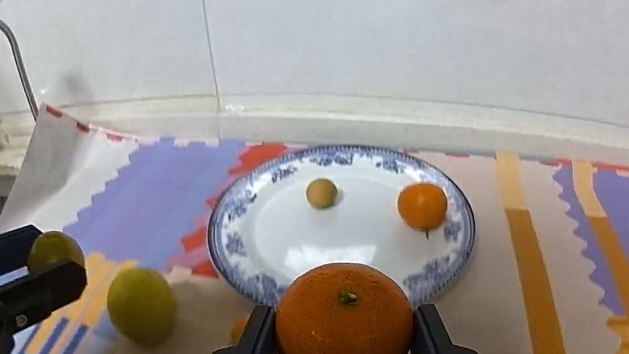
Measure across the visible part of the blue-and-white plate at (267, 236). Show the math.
Physical size: about 21.8 cm
Edges: (209, 223), (474, 226)
Size in pixels = sqrt((474 - 209)^2 + (226 - 223)^2) = 265 px
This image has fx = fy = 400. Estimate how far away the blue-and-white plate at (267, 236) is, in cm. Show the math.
Distance = focal length * physical size / size in pixels = 400 * 21.8 / 265 = 32.9 cm
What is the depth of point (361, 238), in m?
0.32
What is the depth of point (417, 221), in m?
0.31
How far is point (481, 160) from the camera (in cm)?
39.3
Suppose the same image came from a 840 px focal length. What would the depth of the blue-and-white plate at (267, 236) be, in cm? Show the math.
Distance = focal length * physical size / size in pixels = 840 * 21.8 / 265 = 69.1 cm
